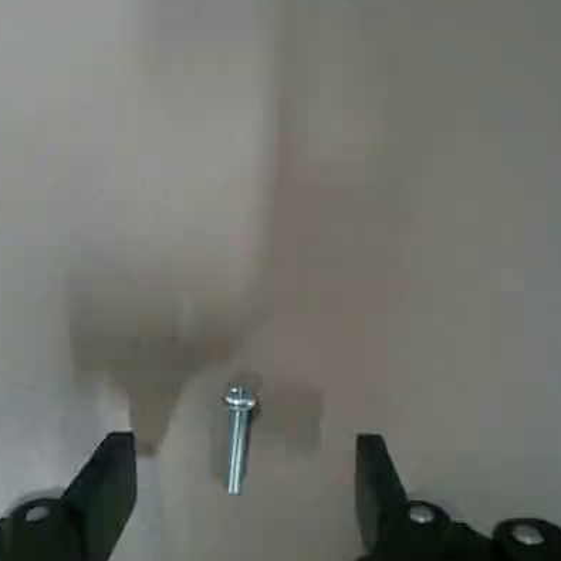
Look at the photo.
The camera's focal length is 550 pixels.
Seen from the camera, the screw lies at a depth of 6.4 inches.
